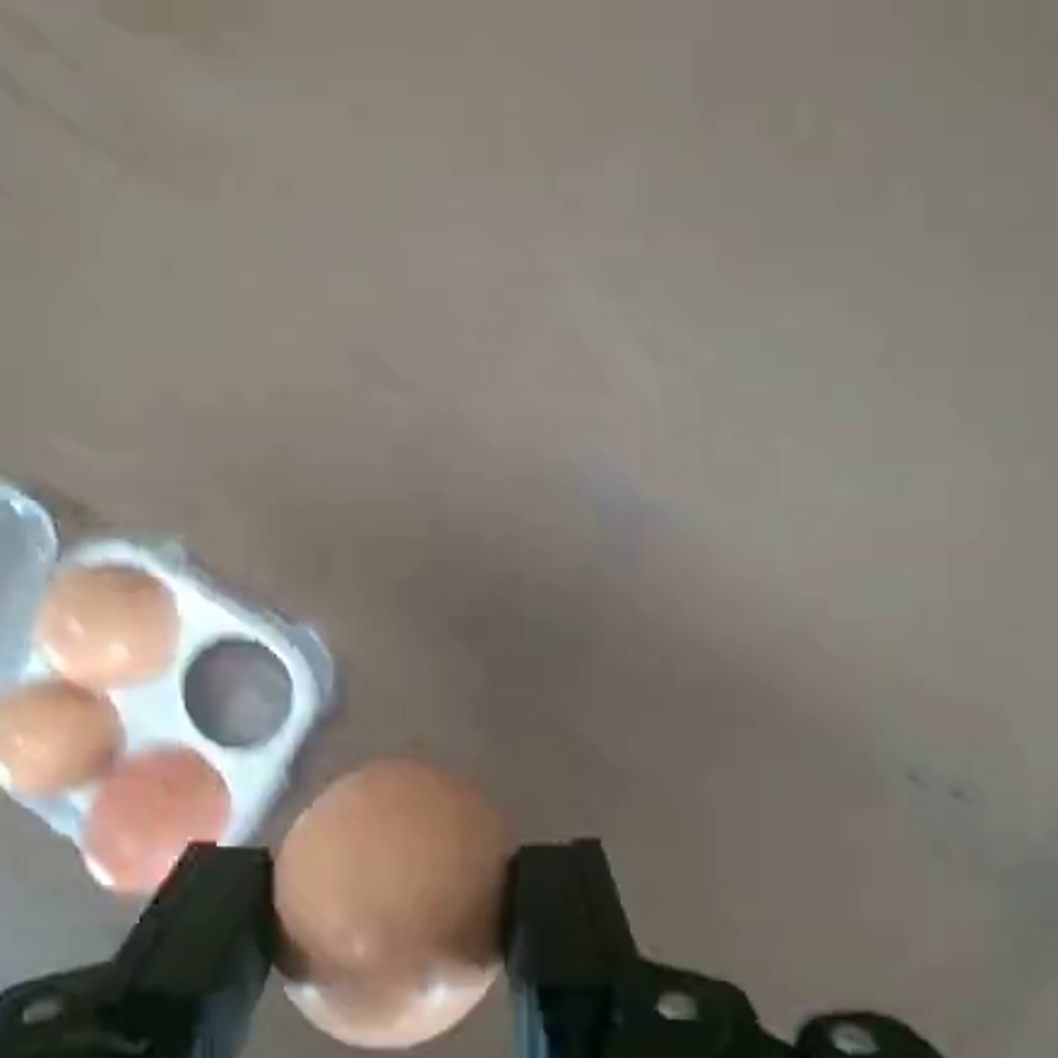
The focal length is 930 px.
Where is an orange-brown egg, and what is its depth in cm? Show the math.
Position in the image: (49, 734)
Opposite edges: (28, 685), (69, 788)
Apparent span = √((69 - 28)² + (788 - 685)²) = 111 px
Physical span ≈ 3.7 cm
Depth = focal length × physical span / apparent span = 930 × 3.7 / 111 = 31.0 cm
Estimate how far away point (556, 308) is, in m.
0.318
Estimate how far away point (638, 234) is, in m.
0.311
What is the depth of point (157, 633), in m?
0.308
